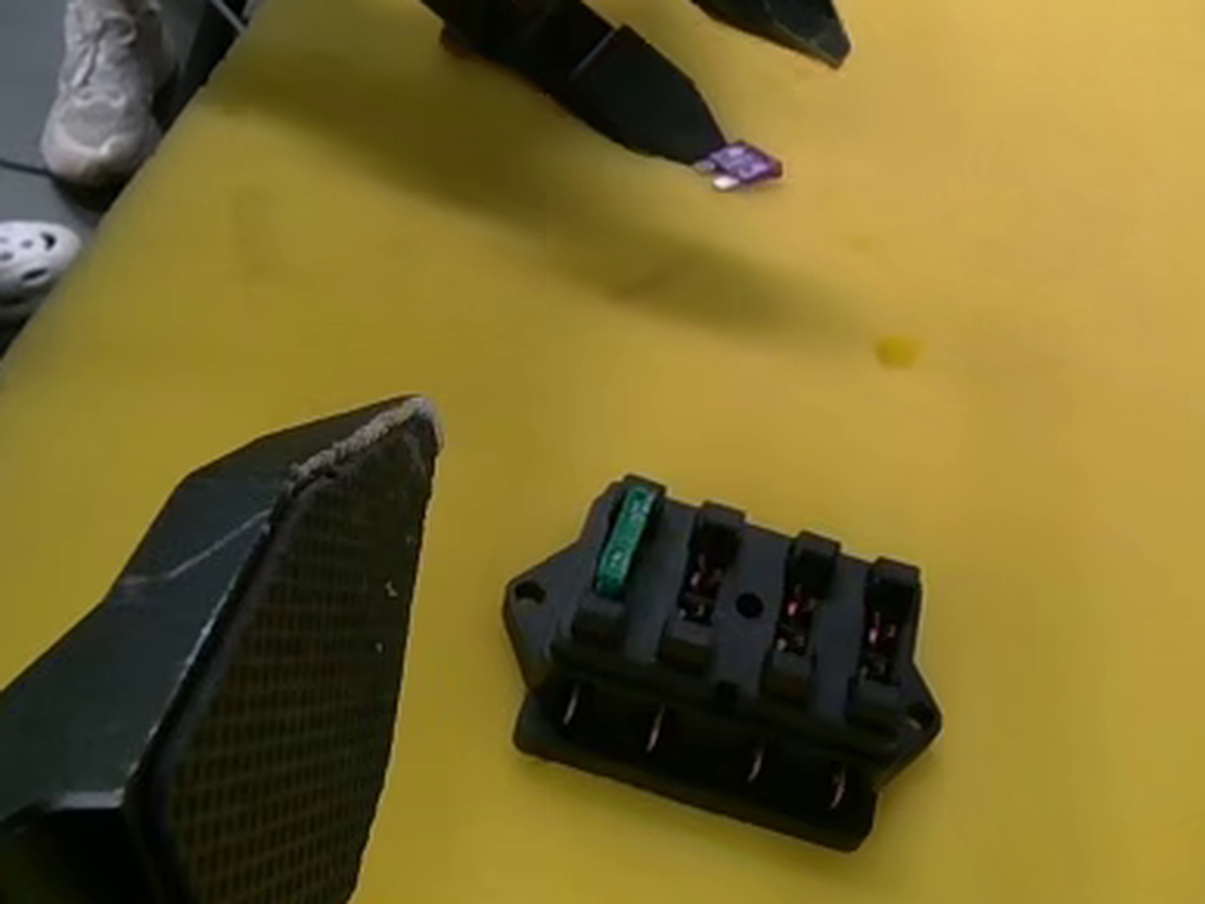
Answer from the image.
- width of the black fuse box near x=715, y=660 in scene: 49 millimetres.
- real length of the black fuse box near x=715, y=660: 83 millimetres.
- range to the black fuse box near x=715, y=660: 203 millimetres.
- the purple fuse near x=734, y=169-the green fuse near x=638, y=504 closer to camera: The green fuse.
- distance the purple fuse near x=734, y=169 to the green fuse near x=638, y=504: 139 millimetres.
